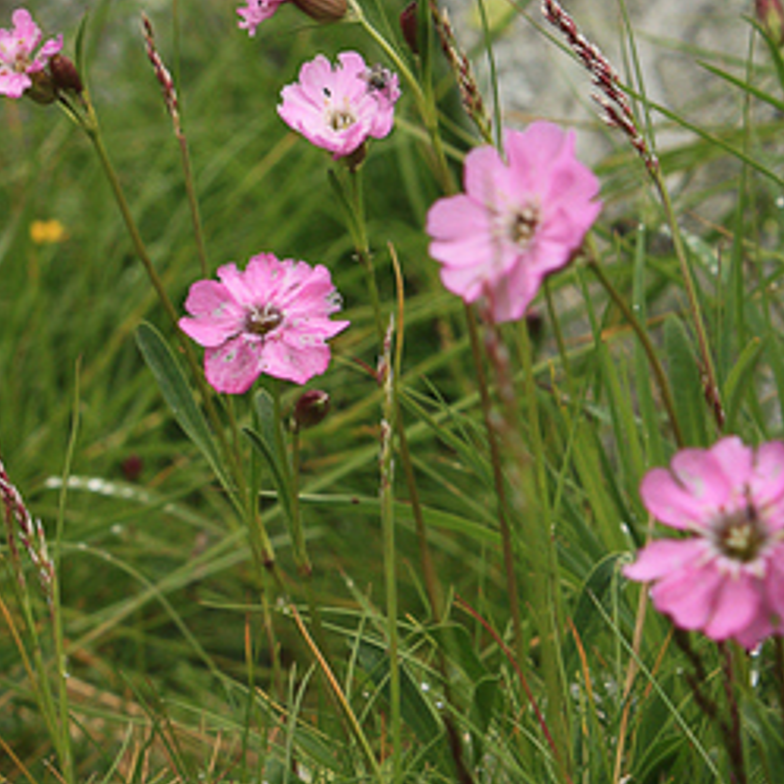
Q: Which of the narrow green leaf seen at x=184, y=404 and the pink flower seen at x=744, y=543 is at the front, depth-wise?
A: the pink flower
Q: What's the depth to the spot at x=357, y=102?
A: 0.207 meters
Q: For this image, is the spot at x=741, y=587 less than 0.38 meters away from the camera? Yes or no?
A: yes
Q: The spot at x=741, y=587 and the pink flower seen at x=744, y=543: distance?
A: 0.005 meters
